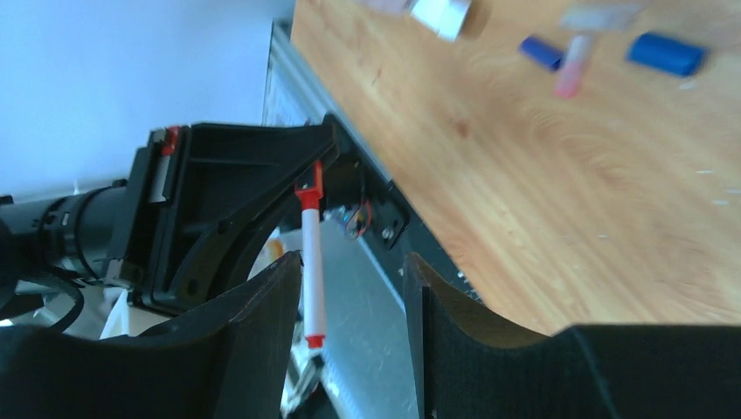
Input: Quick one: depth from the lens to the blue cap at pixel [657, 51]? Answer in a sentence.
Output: The blue cap at pixel [657, 51] lies at roughly 19.8 cm from the camera.
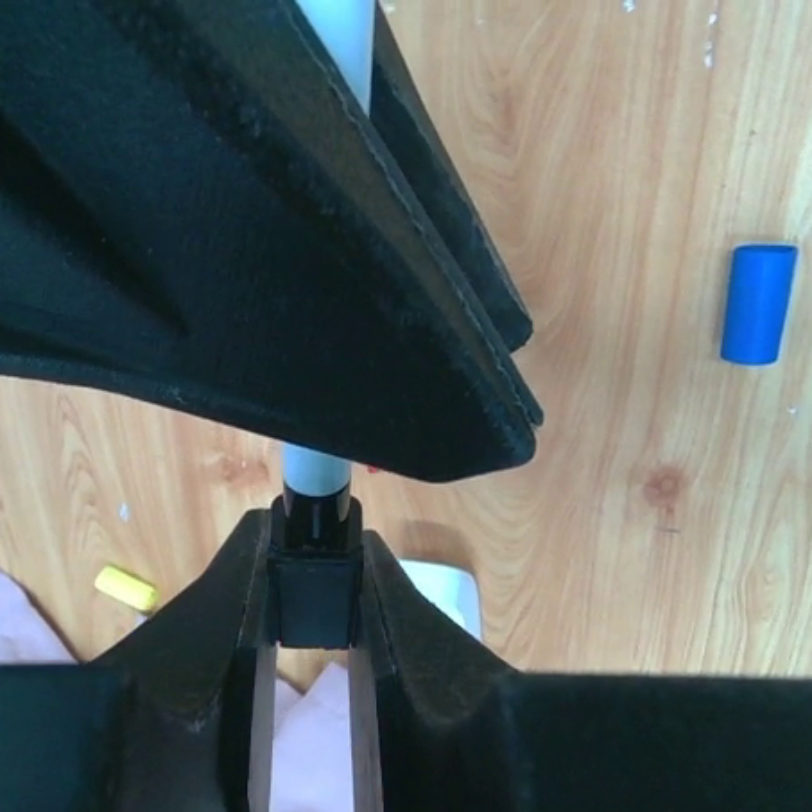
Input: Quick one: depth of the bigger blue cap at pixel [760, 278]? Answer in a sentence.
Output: The bigger blue cap at pixel [760, 278] lies at roughly 20.5 cm from the camera.
